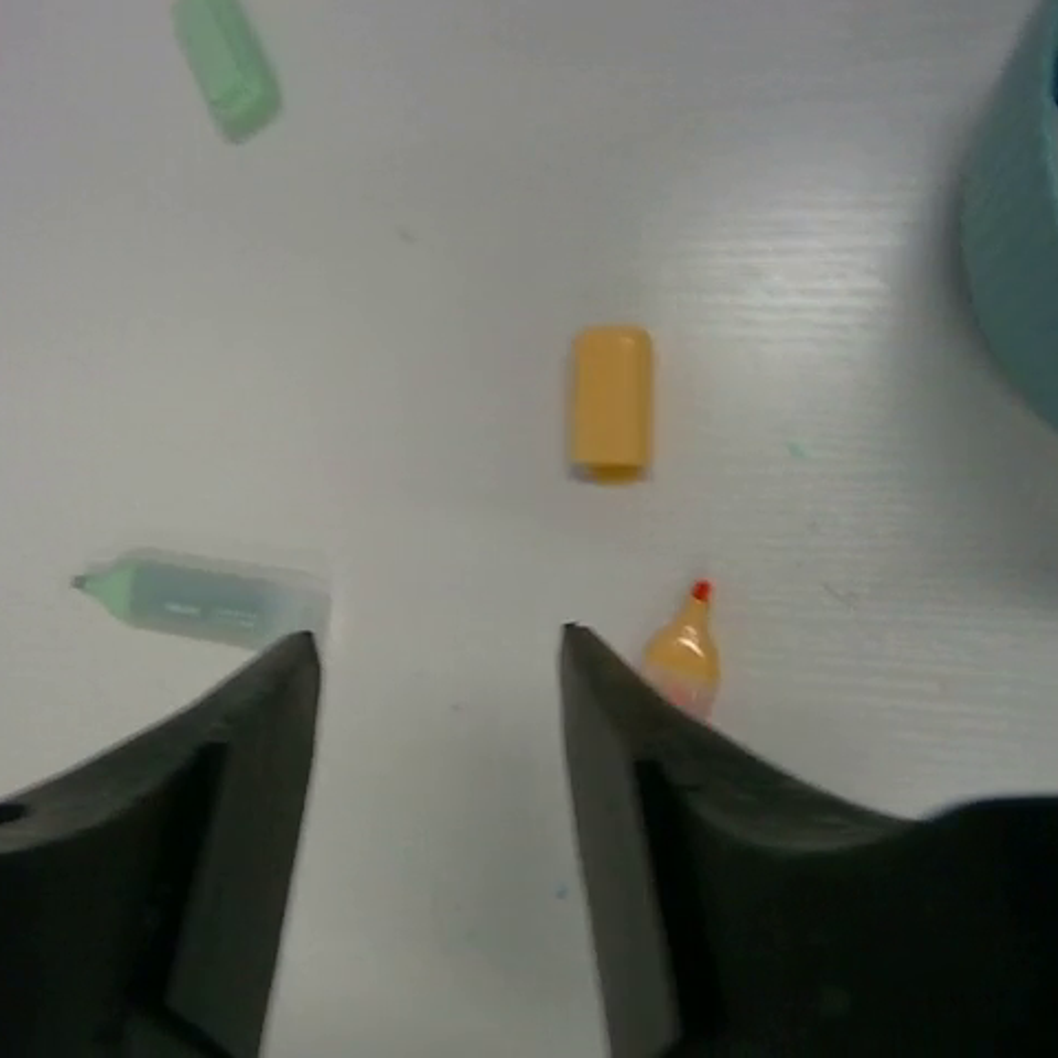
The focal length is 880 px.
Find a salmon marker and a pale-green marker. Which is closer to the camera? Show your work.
Salmon marker: pixel (682, 655), depth: about 25.5 cm
Pale-green marker: pixel (201, 596), depth: about 30.3 cm
Compare the depths: 25.5 < 30.3
Answer: salmon marker
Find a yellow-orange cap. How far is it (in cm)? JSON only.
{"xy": [613, 402], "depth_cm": 25.0}
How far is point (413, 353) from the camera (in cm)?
28.5
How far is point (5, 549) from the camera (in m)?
0.341
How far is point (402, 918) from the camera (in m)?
0.292
